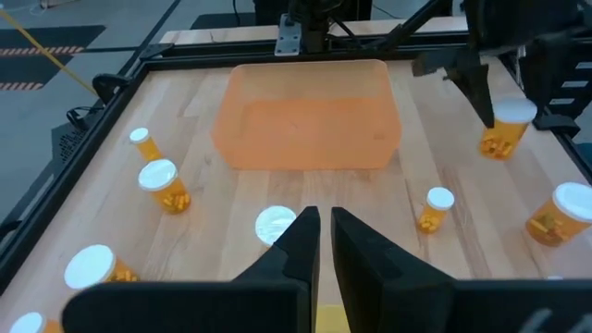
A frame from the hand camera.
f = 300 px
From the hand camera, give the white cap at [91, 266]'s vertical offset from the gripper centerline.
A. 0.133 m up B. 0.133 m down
B
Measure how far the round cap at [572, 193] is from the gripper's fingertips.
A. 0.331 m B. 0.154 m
A
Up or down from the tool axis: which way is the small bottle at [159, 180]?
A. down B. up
A
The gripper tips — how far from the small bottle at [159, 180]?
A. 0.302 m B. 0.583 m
A
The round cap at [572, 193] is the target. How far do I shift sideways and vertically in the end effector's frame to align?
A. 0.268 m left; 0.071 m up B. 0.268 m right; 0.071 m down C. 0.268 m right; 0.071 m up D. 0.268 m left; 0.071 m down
B
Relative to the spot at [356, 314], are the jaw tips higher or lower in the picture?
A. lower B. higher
B
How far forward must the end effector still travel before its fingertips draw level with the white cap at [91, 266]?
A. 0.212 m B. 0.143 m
B
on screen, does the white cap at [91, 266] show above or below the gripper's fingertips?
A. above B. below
B
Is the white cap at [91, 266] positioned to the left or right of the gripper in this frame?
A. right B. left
B
